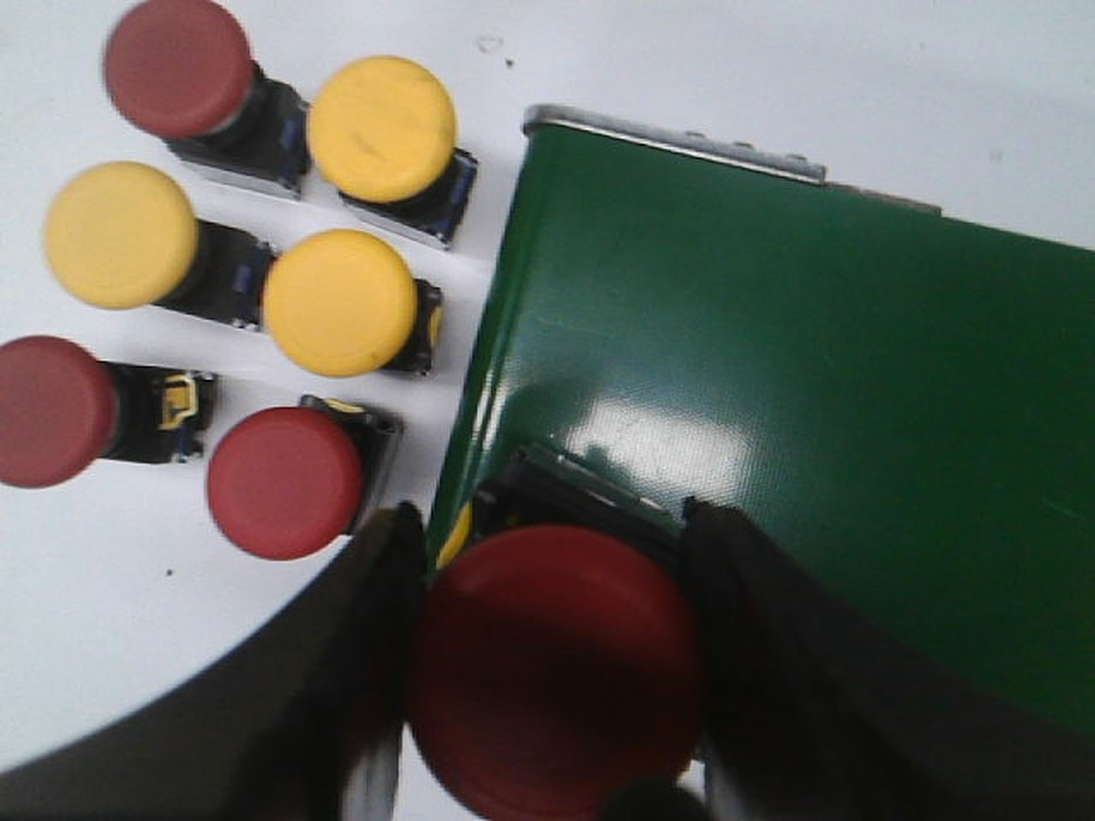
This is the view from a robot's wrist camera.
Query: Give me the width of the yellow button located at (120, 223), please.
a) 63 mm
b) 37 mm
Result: b
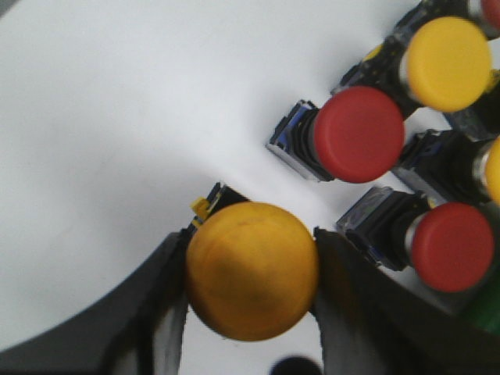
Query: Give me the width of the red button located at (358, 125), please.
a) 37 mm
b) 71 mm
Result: a
